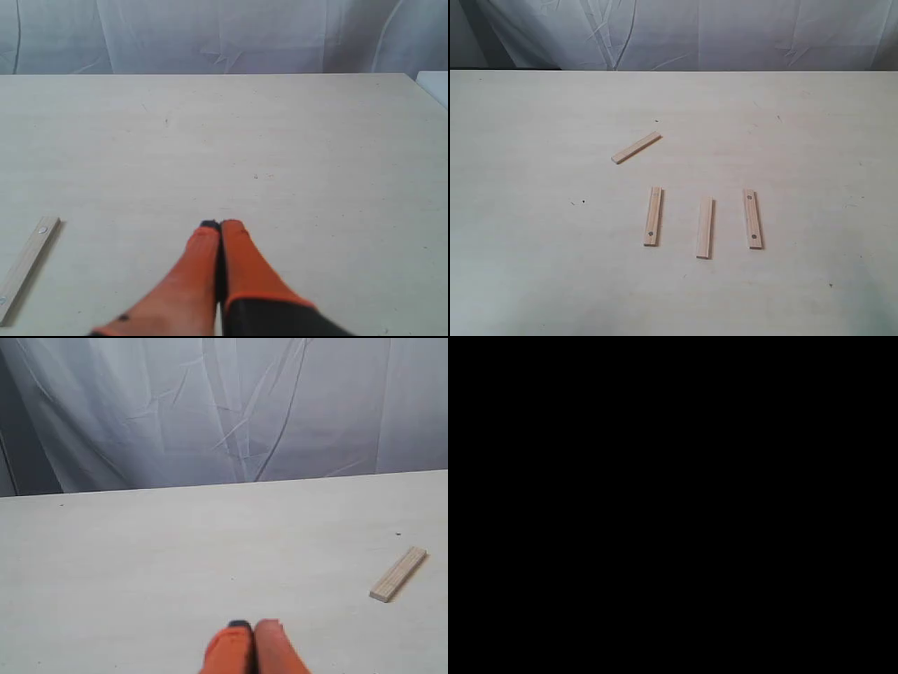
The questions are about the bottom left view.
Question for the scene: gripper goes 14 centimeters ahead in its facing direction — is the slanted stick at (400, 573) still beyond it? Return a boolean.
True
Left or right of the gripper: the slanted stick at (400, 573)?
It's right for the slanted stick at (400, 573).
